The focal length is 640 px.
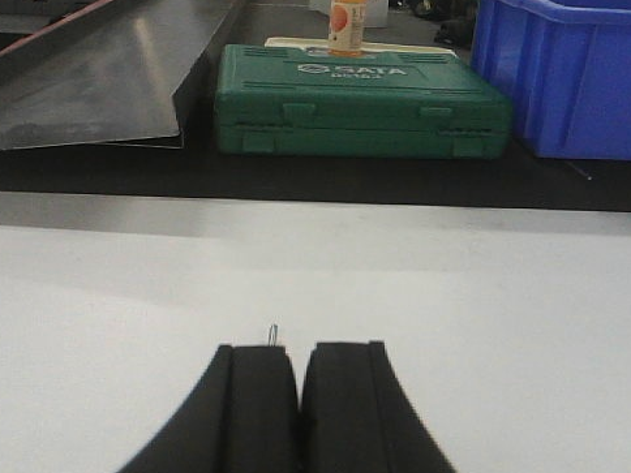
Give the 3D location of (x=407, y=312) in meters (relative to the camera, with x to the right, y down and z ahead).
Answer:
(0.076, 0.063, 0.537)

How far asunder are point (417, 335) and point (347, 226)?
19.8cm

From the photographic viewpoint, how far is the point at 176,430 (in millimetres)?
91

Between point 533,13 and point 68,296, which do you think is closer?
point 68,296

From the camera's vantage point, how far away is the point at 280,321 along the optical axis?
512 millimetres

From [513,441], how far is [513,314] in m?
0.153

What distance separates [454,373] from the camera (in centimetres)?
47.0

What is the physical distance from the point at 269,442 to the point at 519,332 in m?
0.467

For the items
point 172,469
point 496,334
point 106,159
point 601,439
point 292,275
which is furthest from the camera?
point 106,159

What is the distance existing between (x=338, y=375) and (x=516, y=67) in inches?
31.18

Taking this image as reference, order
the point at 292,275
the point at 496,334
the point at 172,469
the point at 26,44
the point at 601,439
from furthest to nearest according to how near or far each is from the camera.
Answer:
1. the point at 26,44
2. the point at 292,275
3. the point at 496,334
4. the point at 601,439
5. the point at 172,469

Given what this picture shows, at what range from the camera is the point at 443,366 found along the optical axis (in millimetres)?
476

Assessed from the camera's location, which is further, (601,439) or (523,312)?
(523,312)

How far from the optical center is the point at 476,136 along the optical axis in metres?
0.752

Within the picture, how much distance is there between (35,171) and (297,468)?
708 millimetres

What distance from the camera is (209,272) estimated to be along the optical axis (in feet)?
1.879

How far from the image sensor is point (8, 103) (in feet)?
2.614

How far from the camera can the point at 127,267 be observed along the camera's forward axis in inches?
22.45

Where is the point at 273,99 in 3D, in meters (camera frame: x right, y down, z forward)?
(-0.047, -0.153, 0.713)

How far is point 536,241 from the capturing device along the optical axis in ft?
2.210

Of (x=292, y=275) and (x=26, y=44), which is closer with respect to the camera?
(x=292, y=275)

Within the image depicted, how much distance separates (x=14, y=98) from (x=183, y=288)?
443 millimetres

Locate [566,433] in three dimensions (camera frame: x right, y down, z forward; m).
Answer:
(0.161, 0.126, 0.422)
